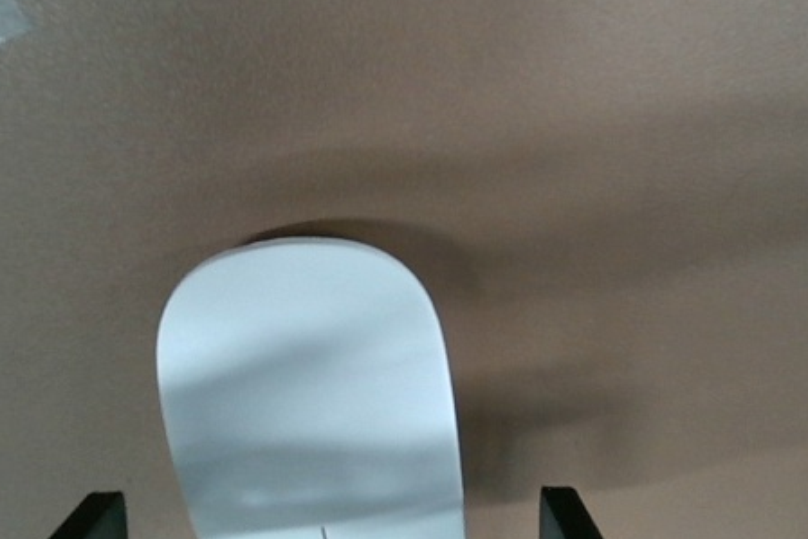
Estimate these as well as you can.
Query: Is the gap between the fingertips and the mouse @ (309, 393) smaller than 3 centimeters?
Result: Nope.
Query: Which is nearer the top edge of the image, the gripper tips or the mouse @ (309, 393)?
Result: The mouse @ (309, 393).
